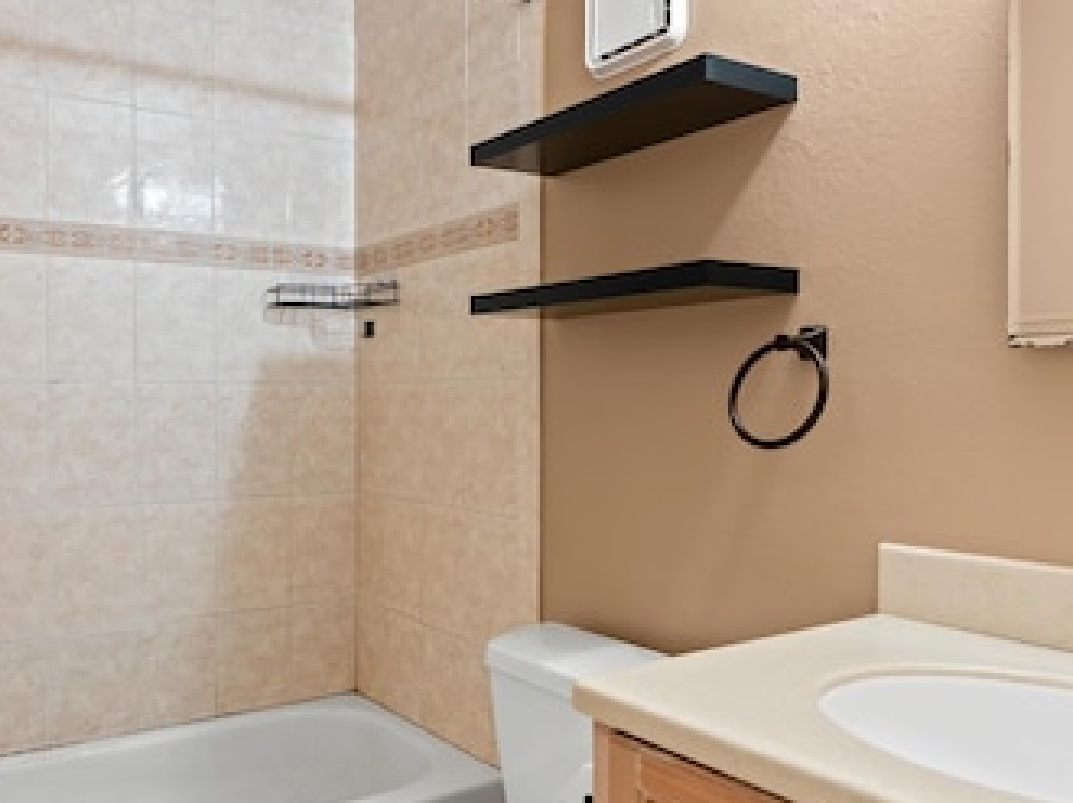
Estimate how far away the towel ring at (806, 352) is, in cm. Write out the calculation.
Opposite edges: (778, 333), (778, 450)
Real size ≈ 17.1 cm
Apparent size = 450 − 333 = 117 px
Focal length ≈ 980 px
Depth = focal length × real size / apparent size = 980 × 17.1 / 117 = 143.2 cm
